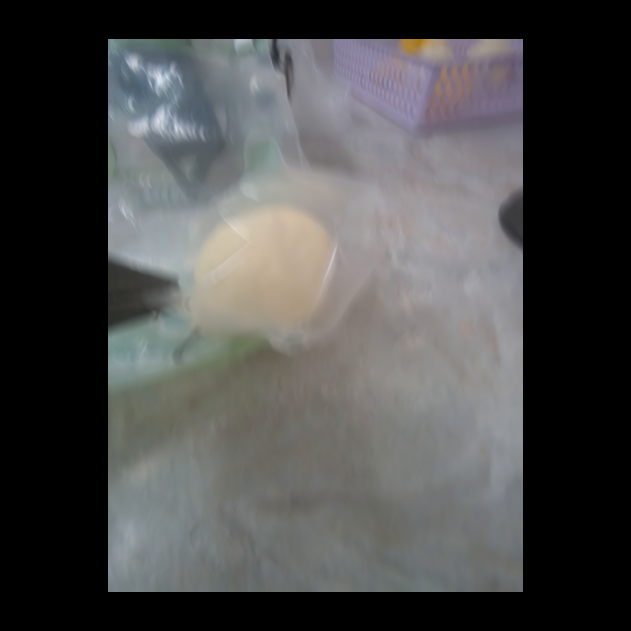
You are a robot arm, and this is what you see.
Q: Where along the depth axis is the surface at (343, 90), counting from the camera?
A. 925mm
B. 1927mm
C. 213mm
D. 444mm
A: D
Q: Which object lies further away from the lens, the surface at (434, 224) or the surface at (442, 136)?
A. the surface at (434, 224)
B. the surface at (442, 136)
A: B
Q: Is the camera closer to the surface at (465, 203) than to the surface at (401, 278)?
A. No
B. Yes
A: A
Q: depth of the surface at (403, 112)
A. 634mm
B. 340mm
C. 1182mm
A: B
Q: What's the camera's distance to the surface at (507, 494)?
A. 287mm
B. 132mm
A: B
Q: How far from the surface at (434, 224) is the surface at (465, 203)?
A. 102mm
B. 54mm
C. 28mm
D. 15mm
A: B
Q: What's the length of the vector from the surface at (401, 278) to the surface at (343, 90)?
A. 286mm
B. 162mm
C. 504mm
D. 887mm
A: C
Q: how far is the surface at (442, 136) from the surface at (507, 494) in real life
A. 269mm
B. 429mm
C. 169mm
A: B
